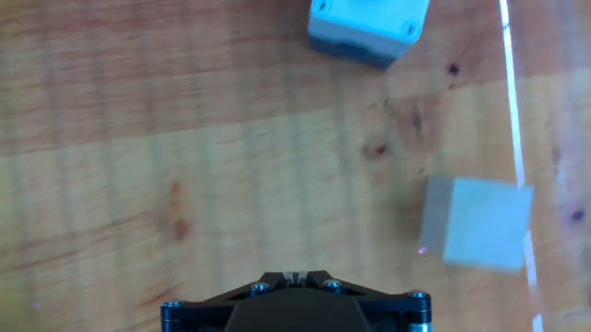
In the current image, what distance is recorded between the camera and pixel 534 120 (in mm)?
361

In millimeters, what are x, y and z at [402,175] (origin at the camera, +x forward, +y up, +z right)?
(361, -3, 89)

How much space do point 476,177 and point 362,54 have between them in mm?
146

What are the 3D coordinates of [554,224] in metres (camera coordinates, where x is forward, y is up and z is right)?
(0.364, -0.046, 0.222)

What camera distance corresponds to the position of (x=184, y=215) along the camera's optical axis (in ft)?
1.175

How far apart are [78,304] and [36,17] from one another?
247 mm

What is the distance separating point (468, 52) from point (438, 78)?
3.4 centimetres

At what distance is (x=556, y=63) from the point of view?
359mm

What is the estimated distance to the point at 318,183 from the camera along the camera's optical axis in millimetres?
360

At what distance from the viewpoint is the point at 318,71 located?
357 millimetres

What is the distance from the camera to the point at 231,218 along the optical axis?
359mm

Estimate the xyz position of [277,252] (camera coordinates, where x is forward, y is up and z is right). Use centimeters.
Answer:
(36.0, -6.9, -1.9)

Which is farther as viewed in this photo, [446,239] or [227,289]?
[227,289]

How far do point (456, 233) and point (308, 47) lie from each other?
0.192 m

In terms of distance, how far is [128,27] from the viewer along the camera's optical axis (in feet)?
1.160

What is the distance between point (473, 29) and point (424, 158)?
11.7 cm

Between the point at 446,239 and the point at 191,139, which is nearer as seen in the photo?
the point at 446,239

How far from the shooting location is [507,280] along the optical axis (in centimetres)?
36.5

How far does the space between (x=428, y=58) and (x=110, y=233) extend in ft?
1.016

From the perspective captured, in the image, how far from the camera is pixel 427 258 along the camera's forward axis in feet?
1.190
